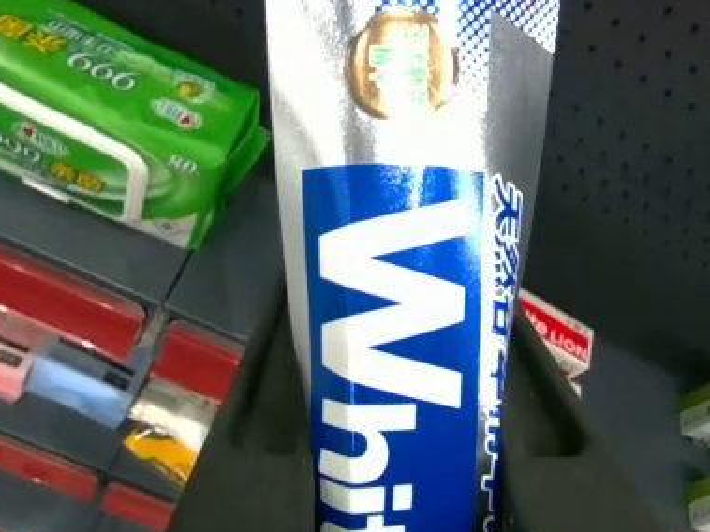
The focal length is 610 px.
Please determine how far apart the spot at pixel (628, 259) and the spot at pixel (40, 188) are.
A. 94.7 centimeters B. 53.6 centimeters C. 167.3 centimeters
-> B.
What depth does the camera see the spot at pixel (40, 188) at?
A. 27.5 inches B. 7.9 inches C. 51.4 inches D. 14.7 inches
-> D.
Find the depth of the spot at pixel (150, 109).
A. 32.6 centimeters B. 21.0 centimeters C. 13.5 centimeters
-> A.
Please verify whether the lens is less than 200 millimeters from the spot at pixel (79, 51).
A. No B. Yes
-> A.
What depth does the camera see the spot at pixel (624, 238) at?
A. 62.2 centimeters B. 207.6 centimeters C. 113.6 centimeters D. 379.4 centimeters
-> A.
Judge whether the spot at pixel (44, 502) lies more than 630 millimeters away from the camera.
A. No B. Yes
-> B.
